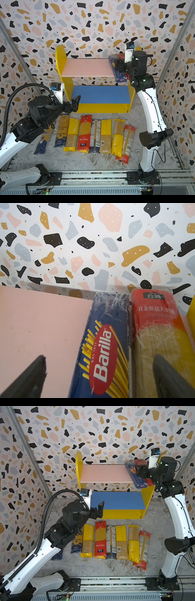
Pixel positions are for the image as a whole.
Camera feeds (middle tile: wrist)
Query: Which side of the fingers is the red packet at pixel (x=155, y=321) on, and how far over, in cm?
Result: right 9.1
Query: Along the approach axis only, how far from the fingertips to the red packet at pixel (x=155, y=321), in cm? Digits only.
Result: 10.3
